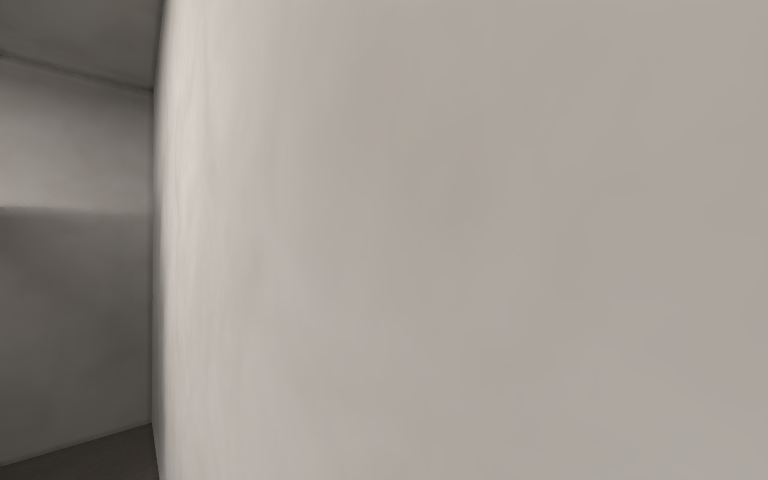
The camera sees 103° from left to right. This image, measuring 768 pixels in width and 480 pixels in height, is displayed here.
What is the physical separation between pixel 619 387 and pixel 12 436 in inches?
142.29

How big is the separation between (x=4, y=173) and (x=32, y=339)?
1234 millimetres

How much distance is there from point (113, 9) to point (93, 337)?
2386 millimetres

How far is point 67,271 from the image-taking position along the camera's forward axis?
240.3cm

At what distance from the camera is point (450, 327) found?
0.565 feet

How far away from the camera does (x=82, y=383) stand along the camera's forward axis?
238.9cm

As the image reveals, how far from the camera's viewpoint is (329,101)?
0.922 feet

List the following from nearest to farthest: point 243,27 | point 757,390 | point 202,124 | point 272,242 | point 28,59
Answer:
point 757,390, point 272,242, point 243,27, point 202,124, point 28,59

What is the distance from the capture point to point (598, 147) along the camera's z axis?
0.118 metres

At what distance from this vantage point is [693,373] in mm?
98

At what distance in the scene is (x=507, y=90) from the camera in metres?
0.147

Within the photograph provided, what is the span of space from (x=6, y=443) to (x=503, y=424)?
357.6 centimetres

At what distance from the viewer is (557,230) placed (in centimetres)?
12.9

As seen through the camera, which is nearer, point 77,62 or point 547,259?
point 547,259

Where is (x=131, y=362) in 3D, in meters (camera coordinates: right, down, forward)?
(-2.121, 1.029, 2.582)

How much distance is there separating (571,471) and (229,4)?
2.625ft

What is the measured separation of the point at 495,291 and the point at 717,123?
0.096 meters

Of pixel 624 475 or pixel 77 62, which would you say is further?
pixel 77 62

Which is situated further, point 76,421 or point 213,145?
point 76,421

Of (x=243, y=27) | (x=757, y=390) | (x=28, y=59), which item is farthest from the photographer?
(x=28, y=59)

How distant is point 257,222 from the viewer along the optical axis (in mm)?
441

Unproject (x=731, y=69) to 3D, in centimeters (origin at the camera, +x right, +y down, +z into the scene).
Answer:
(10.4, -5.1, 9.2)

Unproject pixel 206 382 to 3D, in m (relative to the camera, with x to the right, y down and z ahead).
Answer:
(-0.421, 0.338, 0.729)
